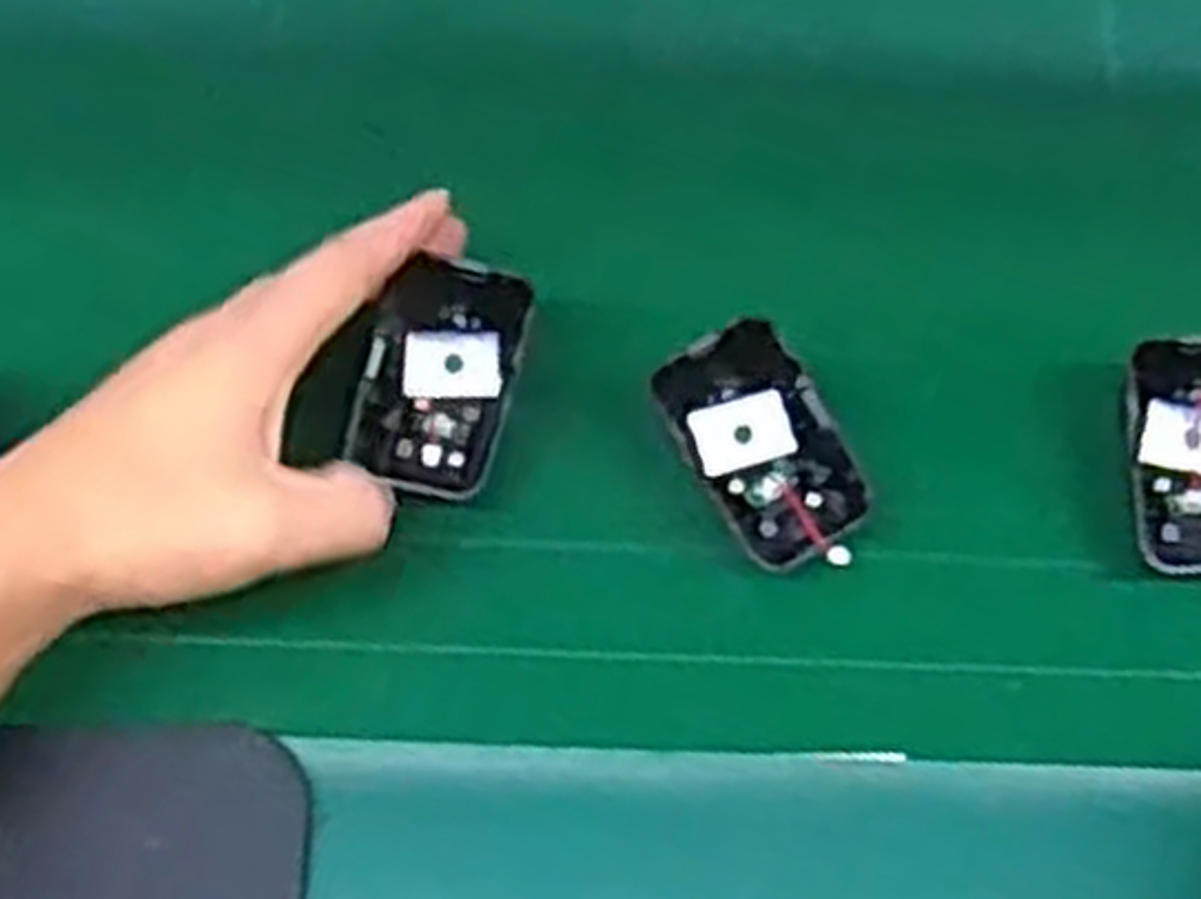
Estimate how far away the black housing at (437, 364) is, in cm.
51.0
